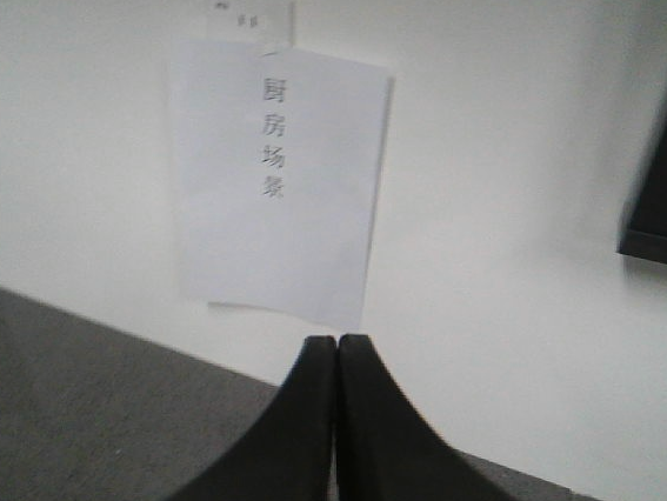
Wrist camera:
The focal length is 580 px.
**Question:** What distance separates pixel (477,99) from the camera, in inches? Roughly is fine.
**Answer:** ~18 in

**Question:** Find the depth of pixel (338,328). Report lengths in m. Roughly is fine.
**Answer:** ~0.65 m

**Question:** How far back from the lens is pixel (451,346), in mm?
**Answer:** ~594 mm

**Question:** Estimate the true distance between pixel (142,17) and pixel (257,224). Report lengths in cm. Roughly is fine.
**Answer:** ~23 cm

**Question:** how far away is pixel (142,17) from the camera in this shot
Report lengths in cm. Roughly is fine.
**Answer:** ~57 cm

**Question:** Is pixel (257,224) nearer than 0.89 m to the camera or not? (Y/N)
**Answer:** Y

